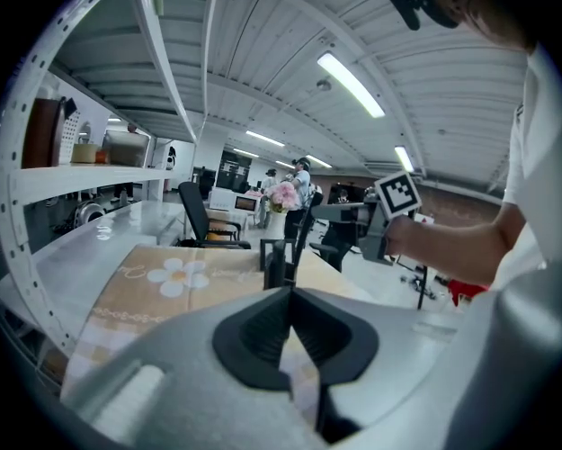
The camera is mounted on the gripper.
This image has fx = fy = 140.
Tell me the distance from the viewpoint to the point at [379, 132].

218 cm.

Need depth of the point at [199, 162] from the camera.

414 cm.

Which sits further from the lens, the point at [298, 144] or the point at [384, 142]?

The point at [298, 144].

